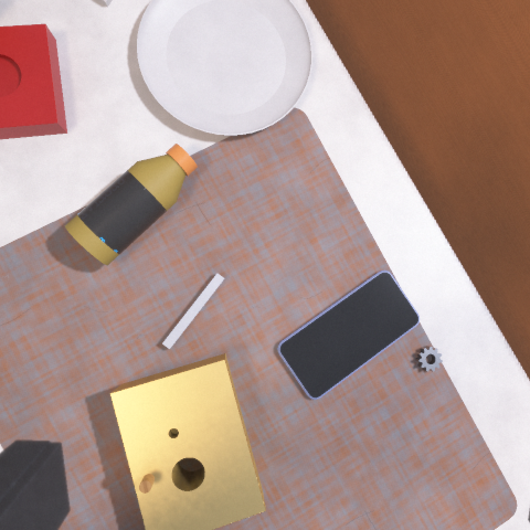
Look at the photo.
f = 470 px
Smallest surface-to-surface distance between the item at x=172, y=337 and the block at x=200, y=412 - 0.8 inches
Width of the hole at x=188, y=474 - 1.1 inches
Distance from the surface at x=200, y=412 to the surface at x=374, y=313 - 7.8 inches
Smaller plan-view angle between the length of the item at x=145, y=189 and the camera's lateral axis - 45°
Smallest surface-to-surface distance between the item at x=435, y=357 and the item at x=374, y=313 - 0.9 inches
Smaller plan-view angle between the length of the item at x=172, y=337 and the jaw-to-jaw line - 54°
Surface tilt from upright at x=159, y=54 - 70°
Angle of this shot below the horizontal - 84°
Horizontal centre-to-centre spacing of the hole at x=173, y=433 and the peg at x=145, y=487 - 1.7 inches
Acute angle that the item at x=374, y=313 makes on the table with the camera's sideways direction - 34°
